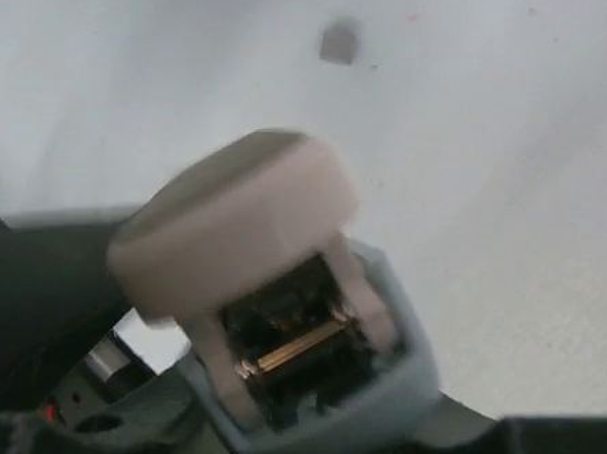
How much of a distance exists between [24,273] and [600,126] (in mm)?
229

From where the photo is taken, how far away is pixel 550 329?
250mm

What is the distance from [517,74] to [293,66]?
105mm

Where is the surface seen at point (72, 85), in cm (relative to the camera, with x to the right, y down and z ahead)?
(-13.6, -8.3, 31.6)

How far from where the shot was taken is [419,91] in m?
0.256

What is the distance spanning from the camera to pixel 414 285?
0.878 feet

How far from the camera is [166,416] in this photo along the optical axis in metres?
0.074

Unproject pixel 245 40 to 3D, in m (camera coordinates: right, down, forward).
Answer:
(-0.030, -0.095, 0.280)

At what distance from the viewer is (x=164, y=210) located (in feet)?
0.269

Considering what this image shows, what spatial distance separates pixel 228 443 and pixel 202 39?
25.7 centimetres

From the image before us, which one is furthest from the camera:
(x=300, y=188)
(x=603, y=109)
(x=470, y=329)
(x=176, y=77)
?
(x=176, y=77)

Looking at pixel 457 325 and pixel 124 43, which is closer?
pixel 457 325

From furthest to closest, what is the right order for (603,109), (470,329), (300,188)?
(470,329) → (603,109) → (300,188)

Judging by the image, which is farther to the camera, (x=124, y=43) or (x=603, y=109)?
(x=124, y=43)

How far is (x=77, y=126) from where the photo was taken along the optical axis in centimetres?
31.9

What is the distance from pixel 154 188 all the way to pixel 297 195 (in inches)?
9.78

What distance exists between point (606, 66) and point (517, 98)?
0.119ft

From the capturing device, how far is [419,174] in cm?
26.0

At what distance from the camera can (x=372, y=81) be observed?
26.2cm

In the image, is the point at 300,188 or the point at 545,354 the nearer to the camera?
the point at 300,188

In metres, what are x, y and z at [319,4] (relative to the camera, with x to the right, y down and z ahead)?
(0.007, -0.108, 0.266)

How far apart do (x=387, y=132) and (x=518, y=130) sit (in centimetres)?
5.9

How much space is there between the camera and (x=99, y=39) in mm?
307
